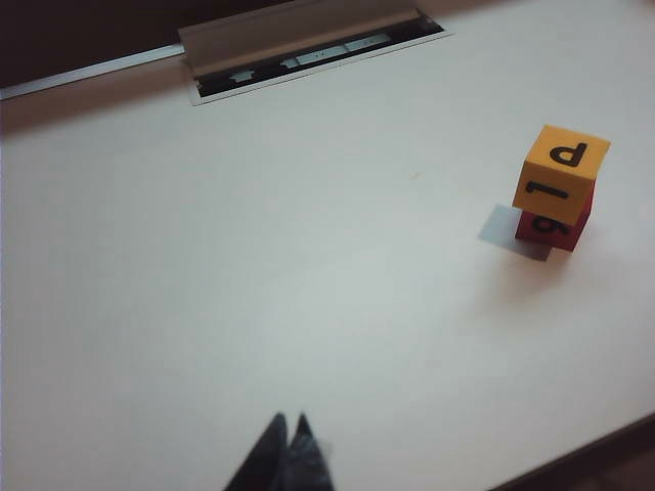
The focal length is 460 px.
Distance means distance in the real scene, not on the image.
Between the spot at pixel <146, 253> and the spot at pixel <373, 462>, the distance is 29.3 centimeters.
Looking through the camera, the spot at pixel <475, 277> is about 41.0 centimeters away.
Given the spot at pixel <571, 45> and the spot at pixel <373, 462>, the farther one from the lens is the spot at pixel <571, 45>.
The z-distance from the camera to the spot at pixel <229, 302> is 41.5 centimeters.
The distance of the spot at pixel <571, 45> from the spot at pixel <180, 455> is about 70.0 centimeters.
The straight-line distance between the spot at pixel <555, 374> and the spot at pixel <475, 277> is 10.1 centimeters.
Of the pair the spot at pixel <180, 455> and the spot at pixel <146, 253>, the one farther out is the spot at pixel <146, 253>.
